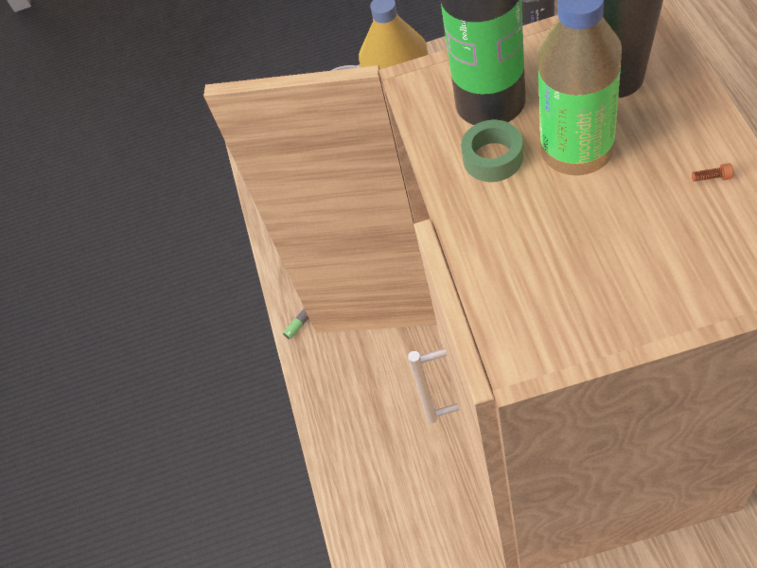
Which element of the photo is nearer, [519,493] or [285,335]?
[519,493]

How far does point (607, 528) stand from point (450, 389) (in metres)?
0.28

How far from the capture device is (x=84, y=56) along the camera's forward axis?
2980mm

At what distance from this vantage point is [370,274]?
3.574ft

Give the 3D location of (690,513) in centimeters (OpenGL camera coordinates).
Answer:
(33.4, -24.6, -96.5)

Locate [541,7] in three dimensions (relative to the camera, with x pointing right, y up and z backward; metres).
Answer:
(0.251, 0.426, -1.386)

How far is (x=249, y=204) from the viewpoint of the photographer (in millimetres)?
1359

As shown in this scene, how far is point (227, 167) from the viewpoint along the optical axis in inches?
102.91

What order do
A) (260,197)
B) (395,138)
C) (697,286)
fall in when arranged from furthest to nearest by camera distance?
1. (260,197)
2. (395,138)
3. (697,286)

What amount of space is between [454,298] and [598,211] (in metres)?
0.13

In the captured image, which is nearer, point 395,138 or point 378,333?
point 395,138

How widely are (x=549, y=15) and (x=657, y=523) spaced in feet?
2.66

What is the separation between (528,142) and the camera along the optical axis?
2.424ft

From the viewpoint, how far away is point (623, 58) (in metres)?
0.70

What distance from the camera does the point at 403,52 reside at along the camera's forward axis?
111.2 centimetres

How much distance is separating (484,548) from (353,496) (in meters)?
0.17

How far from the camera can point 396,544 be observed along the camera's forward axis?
1051mm
